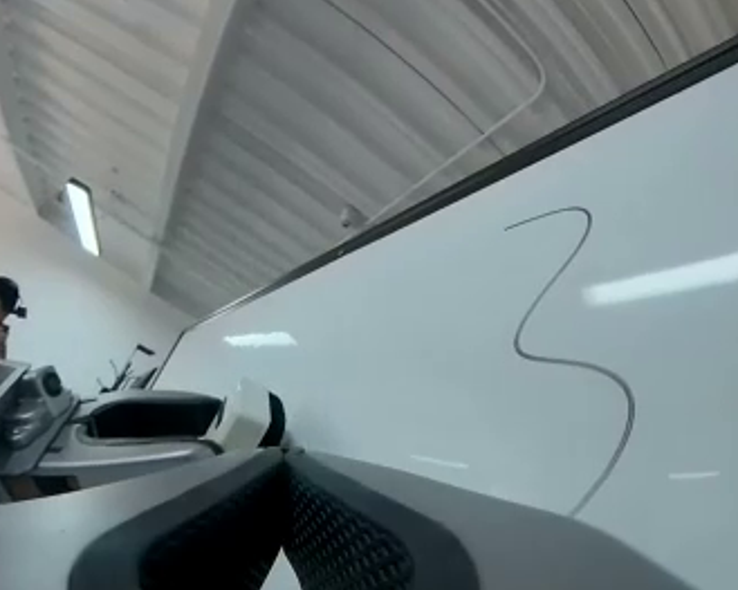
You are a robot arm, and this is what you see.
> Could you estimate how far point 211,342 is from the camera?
Close to 2.2 feet.
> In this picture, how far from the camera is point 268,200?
7.9 feet, roughly.
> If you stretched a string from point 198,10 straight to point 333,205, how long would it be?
I get 4.8 feet.
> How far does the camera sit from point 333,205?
It's about 7.5 feet away.
